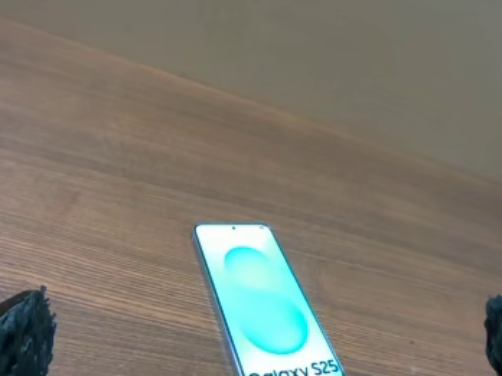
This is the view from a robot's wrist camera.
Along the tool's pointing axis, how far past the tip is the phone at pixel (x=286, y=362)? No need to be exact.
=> It's 0.13 metres.
